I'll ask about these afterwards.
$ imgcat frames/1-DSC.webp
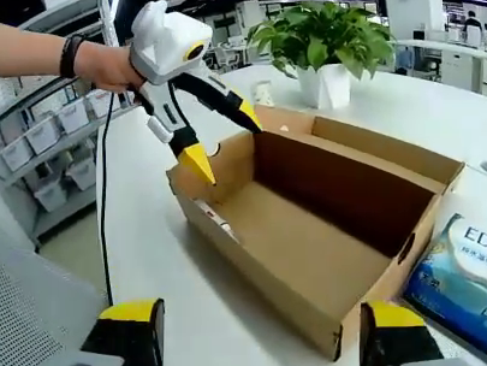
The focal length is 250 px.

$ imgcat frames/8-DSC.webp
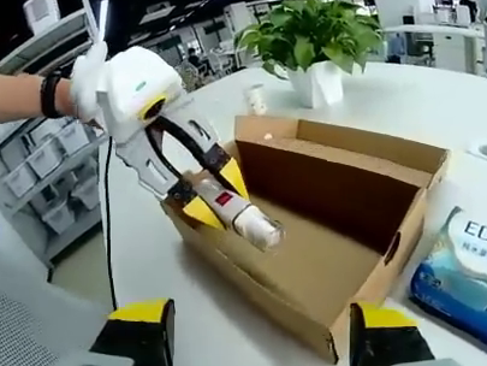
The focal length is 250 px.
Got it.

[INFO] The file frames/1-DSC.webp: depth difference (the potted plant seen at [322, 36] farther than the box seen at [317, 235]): 224 millimetres
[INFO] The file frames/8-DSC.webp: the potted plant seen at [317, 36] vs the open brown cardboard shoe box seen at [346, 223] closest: The open brown cardboard shoe box
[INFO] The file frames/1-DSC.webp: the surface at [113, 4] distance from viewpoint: 3282 millimetres
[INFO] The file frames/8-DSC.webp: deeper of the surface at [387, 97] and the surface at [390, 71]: The surface at [390, 71]
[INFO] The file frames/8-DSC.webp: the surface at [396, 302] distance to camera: 190 millimetres
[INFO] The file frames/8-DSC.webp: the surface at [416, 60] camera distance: 2933 millimetres
